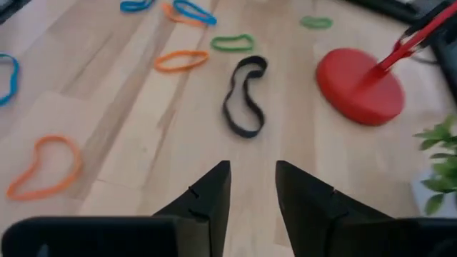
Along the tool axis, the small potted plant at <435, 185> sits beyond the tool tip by 10.4 cm.
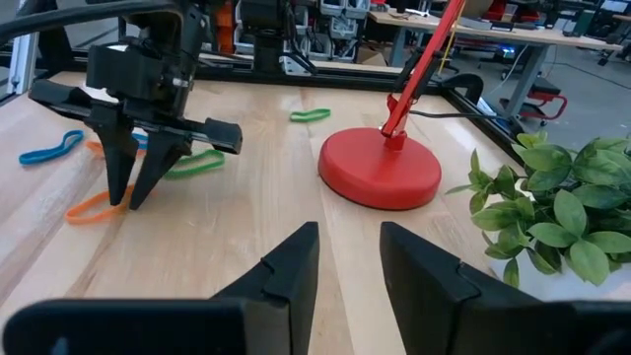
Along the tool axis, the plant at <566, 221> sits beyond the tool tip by 6.7 cm.
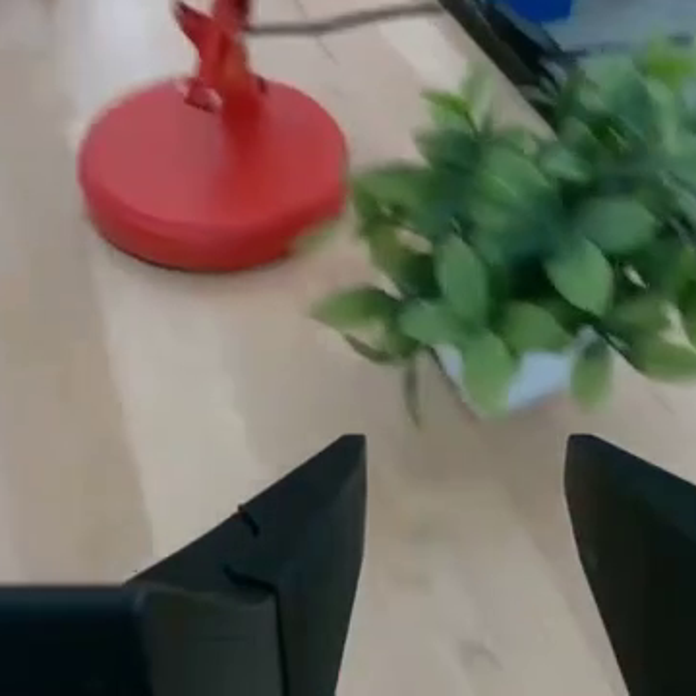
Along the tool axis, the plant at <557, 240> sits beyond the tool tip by 8.0 cm.
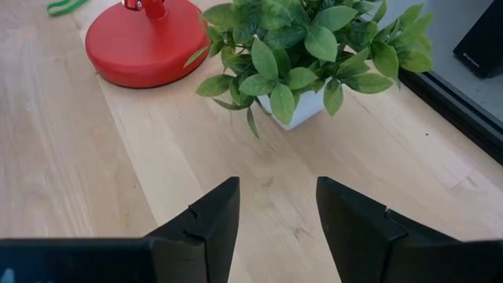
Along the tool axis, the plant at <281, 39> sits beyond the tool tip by 6.4 cm.
